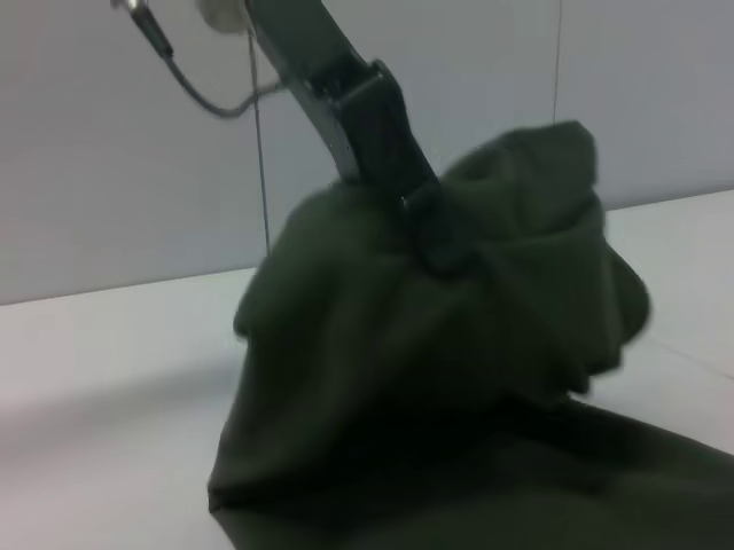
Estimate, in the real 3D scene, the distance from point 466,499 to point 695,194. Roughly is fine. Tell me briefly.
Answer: Around 0.84 meters, point to point.
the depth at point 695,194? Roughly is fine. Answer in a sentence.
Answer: I'd estimate 1.04 meters.
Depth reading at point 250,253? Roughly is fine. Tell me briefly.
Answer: 0.77 meters, roughly.
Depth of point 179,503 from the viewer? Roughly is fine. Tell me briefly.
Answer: Somewhere near 0.37 meters.
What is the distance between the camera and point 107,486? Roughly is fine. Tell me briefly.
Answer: Maybe 0.39 meters.
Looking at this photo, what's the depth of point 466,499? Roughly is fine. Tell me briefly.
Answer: Looks like 0.36 meters.
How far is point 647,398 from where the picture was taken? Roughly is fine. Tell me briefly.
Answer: Maybe 0.46 meters.
